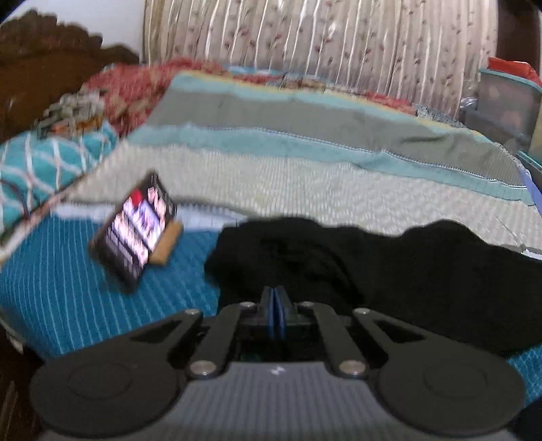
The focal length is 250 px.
<question>What distance separates the phone at (135, 233) from the camera?</question>
<answer>around 0.263 metres</answer>
<question>How far away does the teal cover at (67, 288) sit from the point where this was shot?</question>
<answer>around 0.226 metres</answer>
<question>How big is the depth gap between the point at (357, 37) and the point at (352, 190)?</question>
<answer>around 0.531 metres</answer>
<question>Calculate the distance from the teal cover at (67, 288) to the phone at (135, 233).</question>
<answer>around 0.121 metres</answer>
<question>Which would the camera see as farther away: the point at (428, 101) or the point at (238, 153)?</question>
<answer>the point at (428, 101)</answer>
<question>how far is it the point at (352, 190) to the point at (428, 101)</question>
<answer>around 1.266 metres</answer>
<question>How far does the camera sit from the point at (165, 426)?</question>
<answer>around 0.036 metres</answer>
